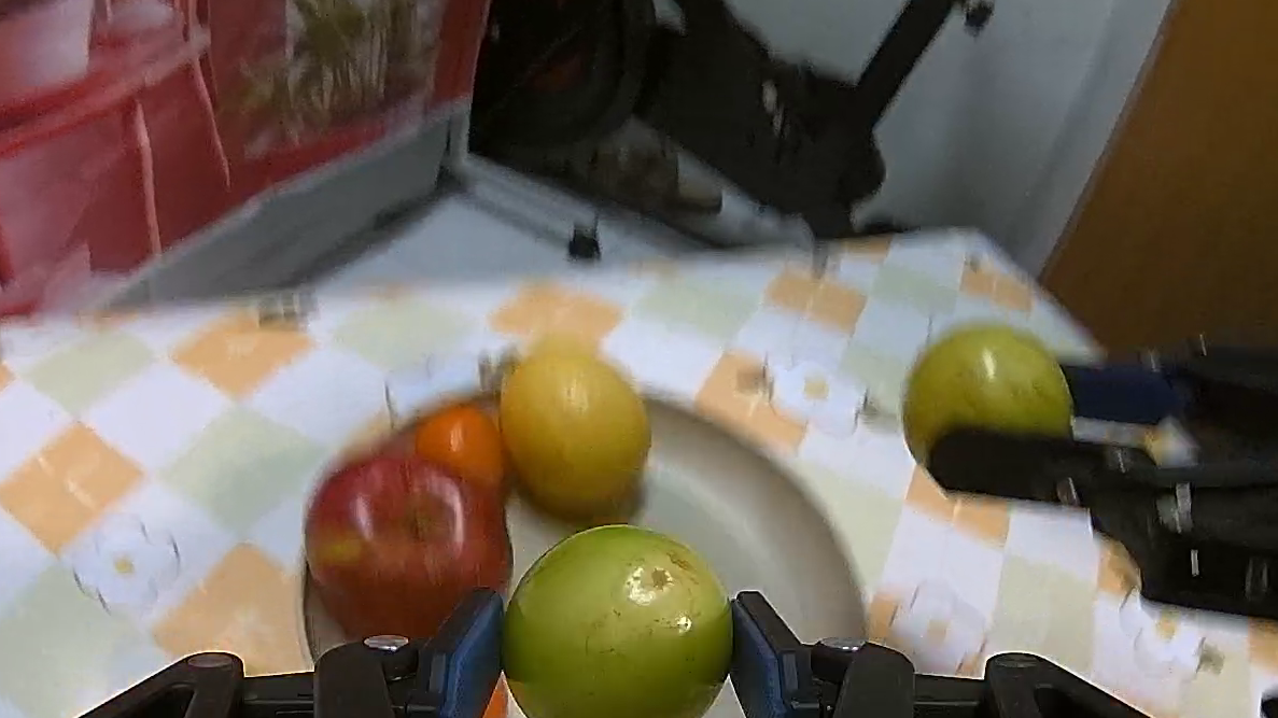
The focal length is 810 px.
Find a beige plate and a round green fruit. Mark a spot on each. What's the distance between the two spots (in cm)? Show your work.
Beige plate: at (769, 531), depth ≈ 31.4 cm
Round green fruit: at (618, 638), depth ≈ 12.2 cm
Difference across the image ≈ 6.3 cm
Depth difference = 31.4 - 12.2 = 19.2 cm
Distance = √(difference across the image² + depth difference²) = √(6.3² + 19.2²) = 20.2 cm
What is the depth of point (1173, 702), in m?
0.285
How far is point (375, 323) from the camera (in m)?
0.384
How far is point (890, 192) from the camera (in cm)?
136.2
